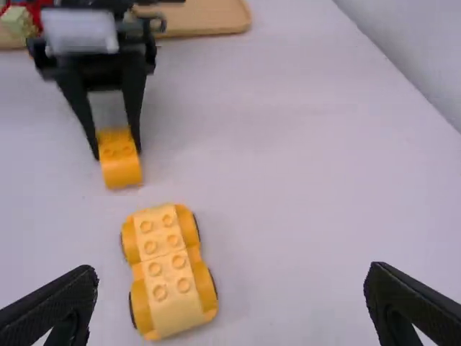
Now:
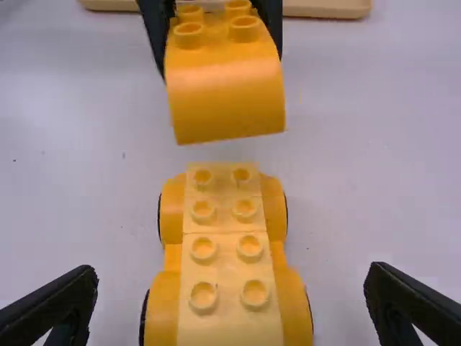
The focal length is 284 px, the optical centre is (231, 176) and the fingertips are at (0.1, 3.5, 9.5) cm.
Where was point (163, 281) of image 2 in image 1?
[137, 286]
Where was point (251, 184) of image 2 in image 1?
[173, 223]
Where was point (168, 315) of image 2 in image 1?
[144, 305]
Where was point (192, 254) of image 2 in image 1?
[149, 272]
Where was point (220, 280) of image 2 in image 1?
[166, 282]
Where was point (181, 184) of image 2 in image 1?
[132, 227]
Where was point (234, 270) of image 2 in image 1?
[172, 275]
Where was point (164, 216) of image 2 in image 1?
[126, 247]
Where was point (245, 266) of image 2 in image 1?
[177, 272]
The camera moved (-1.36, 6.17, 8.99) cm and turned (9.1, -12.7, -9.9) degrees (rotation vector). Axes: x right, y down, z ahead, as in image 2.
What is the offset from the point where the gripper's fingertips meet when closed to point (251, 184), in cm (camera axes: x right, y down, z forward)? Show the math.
Match in image 1: (173, 223)
Lens distortion: small
Without the rotation = (173, 223) rotated by (-9.1, 12.7, 9.9) degrees = (224, 264)
Disparity in y = 264 - 184 = 80 px
Pixels from centre = 264 - 176 = 88 px
Depth = (focal length * move down - pixels from centre * move ahead) / disparity = (284 * 6.17 - 88 * 8.99) / 80 = (1752.28 - 791.12) / 80 = 961.16 / 80 = 12.0 cm
Right of the camera = (x - centre x) * depth / focal length = (251 - 231) * 12.0 / 284 = 0.8 cm
Down from the camera = (y - centre y) * depth / focal length = (184 - 176) * 12.0 / 284 = 0.3 cm
From the fingertips = (right, down, depth) - fingertips = (0.8, 0.3, 12.0) - (0.1, 3.5, 9.5) = (0.7, -3.2, 2.5) cm
Is that point where the fingertips would close? no
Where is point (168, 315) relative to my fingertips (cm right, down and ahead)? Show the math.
Match in image 1: (144, 305)
Lens distortion: small
Without the rotation = (144, 305) rotated by (-9.1, 12.7, 9.9) degrees = (180, 343)
Disparity in y = 343 - 315 = 28 px
Pixels from centre = 343 - 176 = 167 px
Depth = (focal length * move down - pixels from centre * move ahead) / disparity = (284 * 6.17 - 167 * 8.99) / 28 = (1752.28 - 1501.33) / 28 = 250.95 / 28 = 9.0 cm
Right of the camera = (x - centre x) * depth / focal length = (168 - 231) * 9.0 / 284 = -2.0 cm
Down from the camera = (y - centre y) * depth / focal length = (315 - 176) * 9.0 / 284 = 4.4 cm
From the fingertips = (right, down, depth) - fingertips = (-2.0, 4.4, 9.0) - (0.1, 3.5, 9.5) = (-2.1, 0.9, -0.5) cm
Is that point where the fingertips would close? maybe
